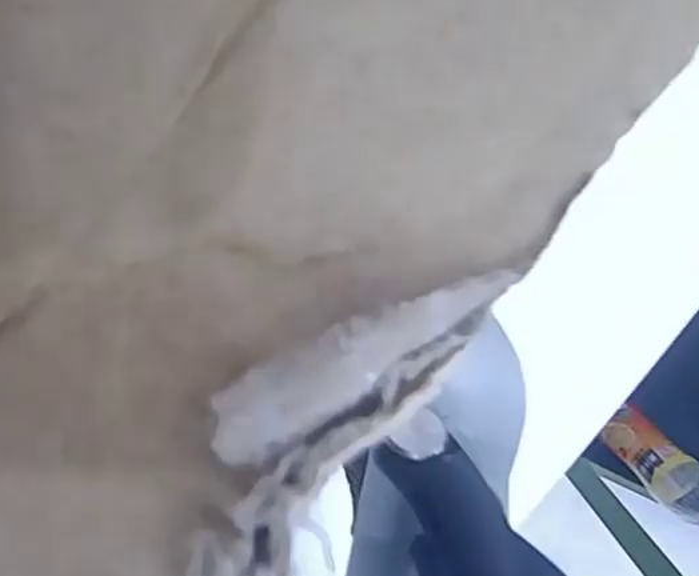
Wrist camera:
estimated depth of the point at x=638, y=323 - 0.184 meters
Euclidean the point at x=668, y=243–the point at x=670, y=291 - 0.015 meters
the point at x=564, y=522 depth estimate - 0.986 meters
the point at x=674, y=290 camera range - 0.182 meters
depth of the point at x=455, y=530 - 0.075 meters
